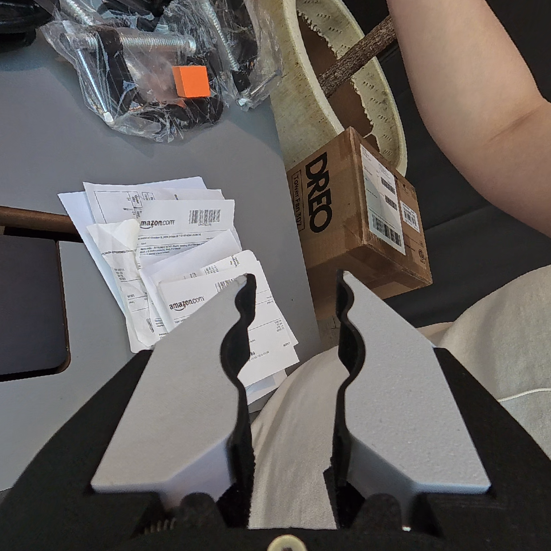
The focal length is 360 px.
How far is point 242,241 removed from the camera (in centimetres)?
39.9

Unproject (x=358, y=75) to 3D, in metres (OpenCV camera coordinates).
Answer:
(0.273, -0.630, 1.203)

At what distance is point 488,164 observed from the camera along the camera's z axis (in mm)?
387

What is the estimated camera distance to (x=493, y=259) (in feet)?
5.45

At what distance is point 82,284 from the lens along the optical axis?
0.28m

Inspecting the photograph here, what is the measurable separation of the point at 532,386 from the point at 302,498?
0.588 feet

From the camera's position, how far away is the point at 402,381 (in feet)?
0.26

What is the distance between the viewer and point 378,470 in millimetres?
63

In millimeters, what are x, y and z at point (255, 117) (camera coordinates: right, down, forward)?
(-23, -198, 482)

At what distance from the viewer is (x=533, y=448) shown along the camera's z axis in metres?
0.06

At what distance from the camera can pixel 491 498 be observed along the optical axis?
55mm

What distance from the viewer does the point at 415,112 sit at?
6.504 ft

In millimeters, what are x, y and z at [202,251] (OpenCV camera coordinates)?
(-64, -19, 332)

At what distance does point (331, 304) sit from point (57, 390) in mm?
480

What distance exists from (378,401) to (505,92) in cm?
40.8
